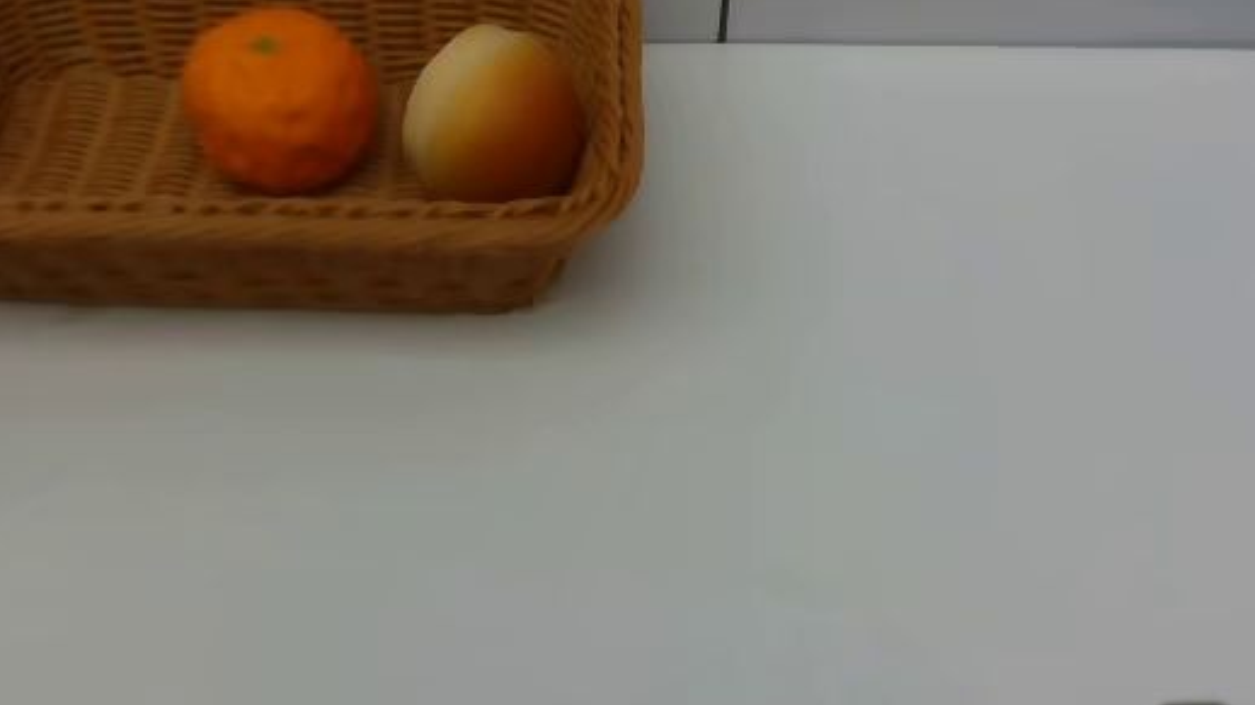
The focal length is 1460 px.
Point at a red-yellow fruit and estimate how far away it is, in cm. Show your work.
Pixel: (493, 115)
Opposite edges: (405, 113), (585, 113)
Size in pixels = 585 - 405 = 180 px
Physical size ≈ 6.9 cm
Distance = focal length · physical size / size in pixels = 1460 · 6.9 / 180 = 56.0 cm
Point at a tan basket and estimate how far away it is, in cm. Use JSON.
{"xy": [219, 233], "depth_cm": 49.4}
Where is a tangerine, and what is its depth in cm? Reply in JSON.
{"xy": [279, 100], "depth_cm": 55.6}
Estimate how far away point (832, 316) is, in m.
0.557
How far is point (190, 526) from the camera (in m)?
0.487
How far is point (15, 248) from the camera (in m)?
0.520
